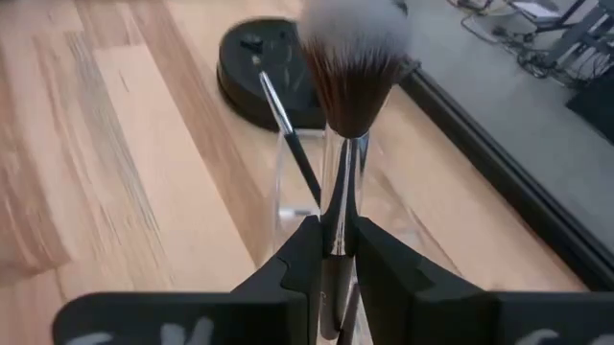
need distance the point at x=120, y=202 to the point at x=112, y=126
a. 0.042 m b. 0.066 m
b
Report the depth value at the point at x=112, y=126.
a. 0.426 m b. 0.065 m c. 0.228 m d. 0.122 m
c
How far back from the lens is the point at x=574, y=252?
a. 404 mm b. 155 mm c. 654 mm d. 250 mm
d
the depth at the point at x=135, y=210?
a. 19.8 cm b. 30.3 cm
a
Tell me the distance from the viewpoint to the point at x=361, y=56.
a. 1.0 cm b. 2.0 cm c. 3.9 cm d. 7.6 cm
d
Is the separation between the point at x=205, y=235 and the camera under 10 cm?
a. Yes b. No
b
